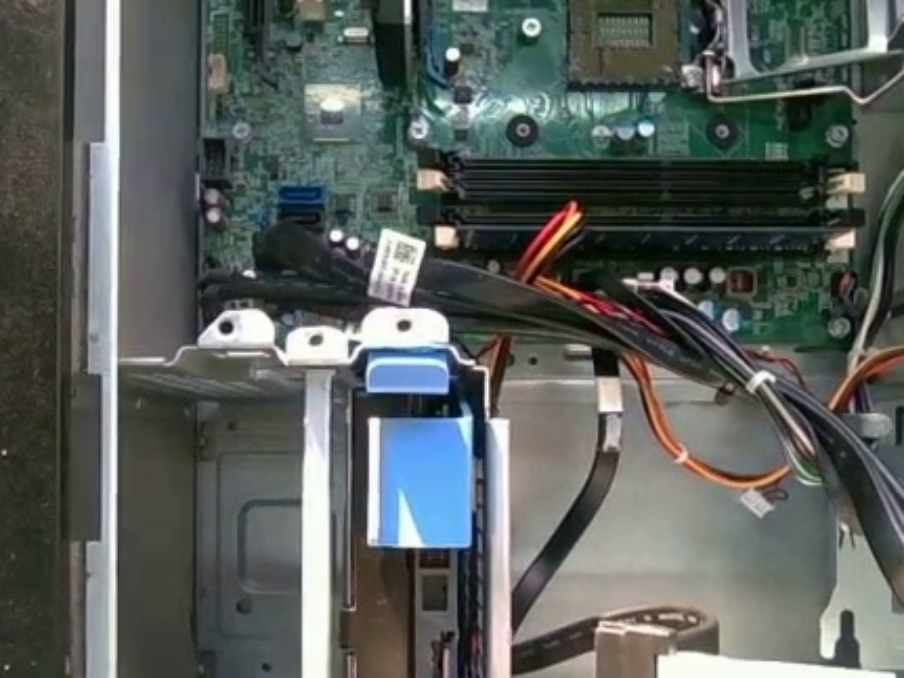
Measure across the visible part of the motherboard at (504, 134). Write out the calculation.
Real size: about 24.2 cm
Edge pixels: (206, 134), (854, 134)
Size in pixels = 854 - 206 = 648 px
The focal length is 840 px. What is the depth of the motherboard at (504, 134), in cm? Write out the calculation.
Depth = focal length * real size / size in pixels = 840 * 24.2 / 648 = 31.4 cm
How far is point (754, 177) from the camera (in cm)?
30.4
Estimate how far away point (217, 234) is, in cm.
30.8
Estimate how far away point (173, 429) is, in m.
0.28
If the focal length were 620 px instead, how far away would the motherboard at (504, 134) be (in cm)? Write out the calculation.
Depth = focal length * real size / size in pixels = 620 * 24.2 / 648 = 23.2 cm
